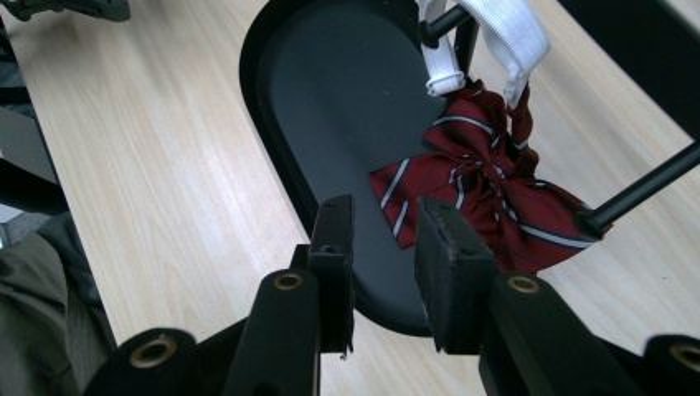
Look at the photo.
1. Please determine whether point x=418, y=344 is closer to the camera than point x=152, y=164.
yes
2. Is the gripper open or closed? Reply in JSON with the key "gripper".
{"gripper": "open"}
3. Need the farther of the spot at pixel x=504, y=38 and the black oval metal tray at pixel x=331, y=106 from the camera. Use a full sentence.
In terms of distance to the camera, between the spot at pixel x=504, y=38 and the black oval metal tray at pixel x=331, y=106 the larger belongs to the black oval metal tray.
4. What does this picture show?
A black gripper is held over a light wooden table, where a dark red striped bow tie with a white strap hangs by a black oval tray.
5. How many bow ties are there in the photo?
There is one bow tie.
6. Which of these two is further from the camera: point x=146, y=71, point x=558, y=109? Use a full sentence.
From the camera's viewpoint, the farther of point x=146, y=71 and point x=558, y=109 is point x=146, y=71.
